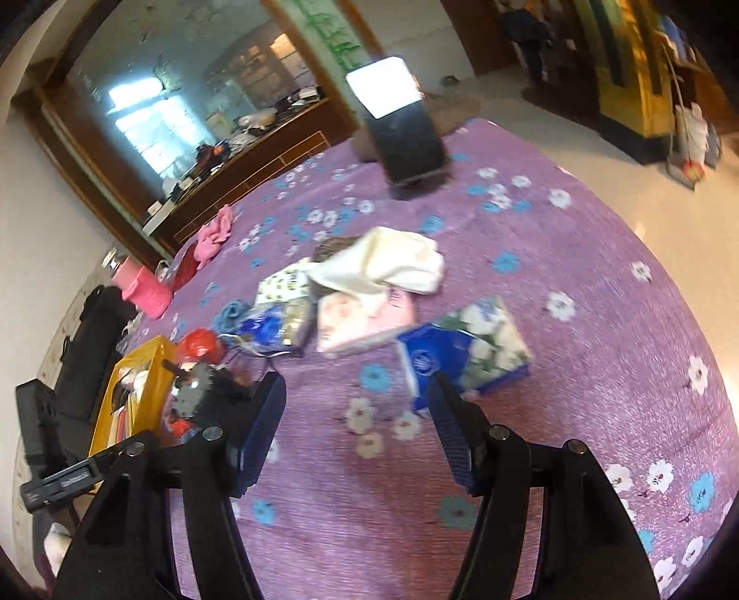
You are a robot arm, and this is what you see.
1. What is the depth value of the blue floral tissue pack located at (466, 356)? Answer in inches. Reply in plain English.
That's 6.0 inches.
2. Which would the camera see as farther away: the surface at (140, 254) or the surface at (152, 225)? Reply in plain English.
The surface at (140, 254) is further away.
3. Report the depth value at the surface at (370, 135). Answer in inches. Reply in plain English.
Depth: 11.3 inches.
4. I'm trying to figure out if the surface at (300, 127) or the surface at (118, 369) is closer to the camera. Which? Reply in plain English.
The surface at (118, 369).
